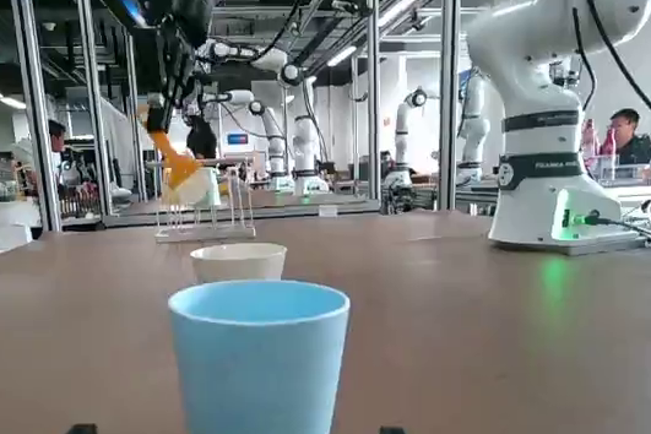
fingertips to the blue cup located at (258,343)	3.2 centimeters
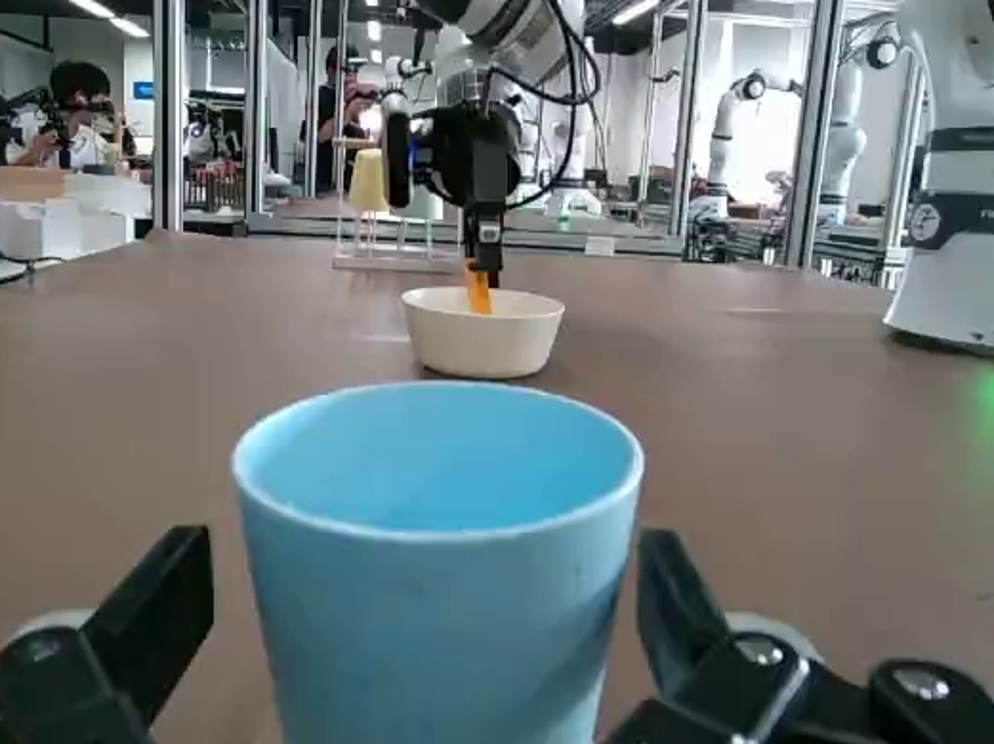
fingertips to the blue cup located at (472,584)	5.0 centimeters
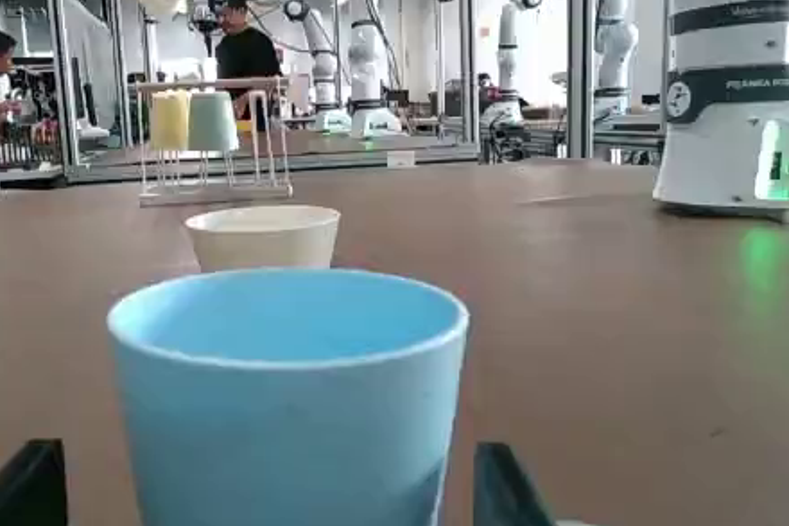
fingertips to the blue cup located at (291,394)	4.5 centimeters
